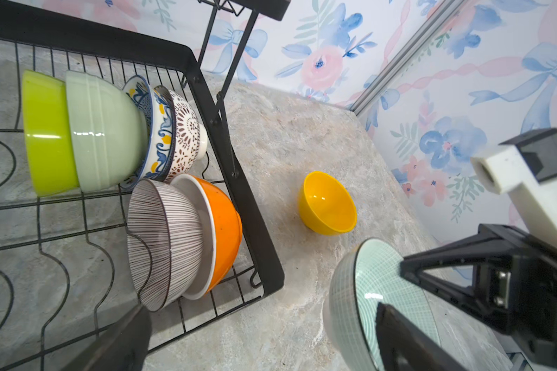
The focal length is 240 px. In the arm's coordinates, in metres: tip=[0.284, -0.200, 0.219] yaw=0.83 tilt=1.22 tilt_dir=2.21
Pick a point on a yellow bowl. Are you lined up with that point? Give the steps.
Yellow bowl: at (327, 210)
Spot straight below the gripper: (171, 360)
Offset right in the image ≈ 0.218 m
Offset up in the image ≈ 0.215 m
Image right, in the arm's axes = (cos(yaw), sin(yaw)) = (cos(0.83), sin(0.83)) = (0.675, 0.738)
Image up, in the arm's axes = (-sin(yaw), cos(yaw)) = (-0.738, 0.675)
Move = offset right * image right + offset up * image up = 0.218 * (0.675, 0.738) + 0.215 * (-0.738, 0.675) = (-0.012, 0.306) m
New position = tip + move = (0.284, -0.200) + (-0.012, 0.306) = (0.272, 0.106) m
Distance to move = sqrt((-0.012)^2 + 0.306^2) = 0.306 m
Lined up (within 0.02 m)? 0.306 >= 0.02, so no
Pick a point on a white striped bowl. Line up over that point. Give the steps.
White striped bowl: at (170, 241)
Spot straight below the gripper: (171, 360)
Offset right in the image ≈ -0.038 m
Offset up in the image ≈ 0.059 m
Image right, in the arm's axes = (cos(yaw), sin(yaw)) = (cos(0.83), sin(0.83)) = (0.675, 0.738)
Image up, in the arm's axes = (-sin(yaw), cos(yaw)) = (-0.738, 0.675)
Move = offset right * image right + offset up * image up = -0.038 * (0.675, 0.738) + 0.059 * (-0.738, 0.675) = (-0.069, 0.012) m
New position = tip + move = (0.284, -0.200) + (-0.069, 0.012) = (0.215, -0.188) m
Distance to move = sqrt((-0.069)^2 + 0.012^2) = 0.070 m
Lined up to begin with (within 0.02 m)? 0.070 >= 0.02, so no
